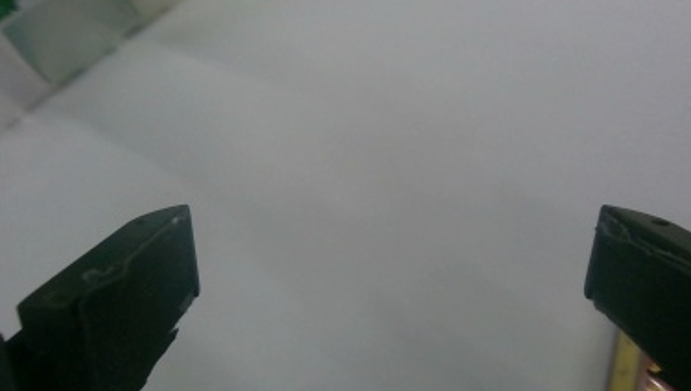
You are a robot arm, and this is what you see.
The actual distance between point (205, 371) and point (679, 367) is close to 15.4cm.
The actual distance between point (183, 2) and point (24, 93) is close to 12.0cm.
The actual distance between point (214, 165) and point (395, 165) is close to 9.6cm.
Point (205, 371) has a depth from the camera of 16.2cm.
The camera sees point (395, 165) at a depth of 20.3cm.
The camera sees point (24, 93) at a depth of 24.1cm.
